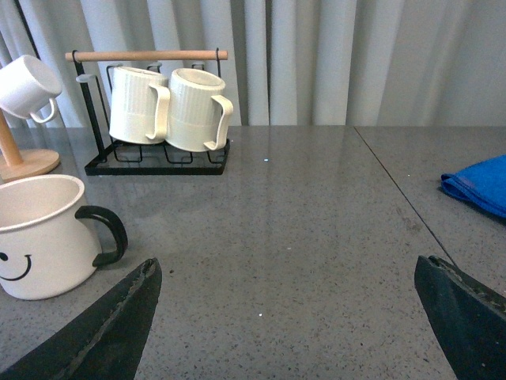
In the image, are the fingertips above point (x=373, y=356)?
yes
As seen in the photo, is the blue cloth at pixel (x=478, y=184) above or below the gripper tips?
above
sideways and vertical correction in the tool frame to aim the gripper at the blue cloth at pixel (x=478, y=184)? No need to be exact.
right: 28 cm, down: 12 cm
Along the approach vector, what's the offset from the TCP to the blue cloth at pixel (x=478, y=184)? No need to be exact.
28 cm
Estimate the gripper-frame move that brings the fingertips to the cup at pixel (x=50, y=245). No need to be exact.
left: 18 cm, down: 10 cm, forward: 13 cm
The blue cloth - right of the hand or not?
yes
